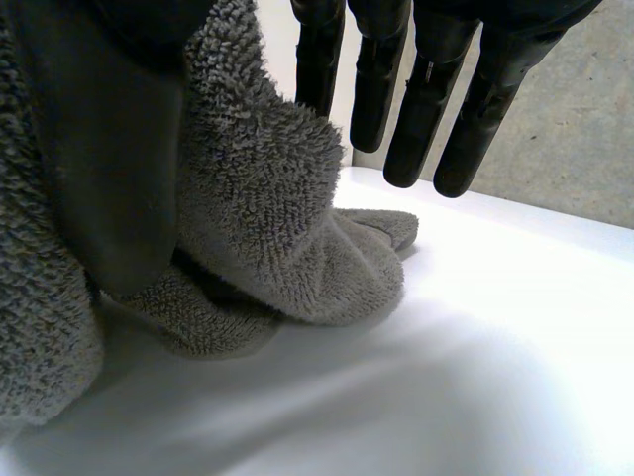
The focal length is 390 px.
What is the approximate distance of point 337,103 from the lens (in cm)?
78.1

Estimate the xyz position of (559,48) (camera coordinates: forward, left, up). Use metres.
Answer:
(0.533, -0.339, 0.257)

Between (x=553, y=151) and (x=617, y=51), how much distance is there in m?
0.137

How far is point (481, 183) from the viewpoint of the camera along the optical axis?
64.8 cm

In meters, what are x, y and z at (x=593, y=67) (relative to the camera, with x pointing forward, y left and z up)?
(0.508, -0.368, 0.219)

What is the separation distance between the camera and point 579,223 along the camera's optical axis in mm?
510

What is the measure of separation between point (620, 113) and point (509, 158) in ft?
0.482

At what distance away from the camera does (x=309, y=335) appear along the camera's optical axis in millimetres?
238

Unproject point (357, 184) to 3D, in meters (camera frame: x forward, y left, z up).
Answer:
(0.650, -0.072, 0.083)

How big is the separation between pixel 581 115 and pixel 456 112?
187 millimetres

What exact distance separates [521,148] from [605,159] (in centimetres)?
11.0

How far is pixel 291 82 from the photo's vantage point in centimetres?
69.9

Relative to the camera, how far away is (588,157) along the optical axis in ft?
1.733

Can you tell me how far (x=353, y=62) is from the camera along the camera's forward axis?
2.538 ft

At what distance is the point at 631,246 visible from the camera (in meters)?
0.427

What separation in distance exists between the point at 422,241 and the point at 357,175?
1.202 ft

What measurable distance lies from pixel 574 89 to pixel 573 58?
42 mm

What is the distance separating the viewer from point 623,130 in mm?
495
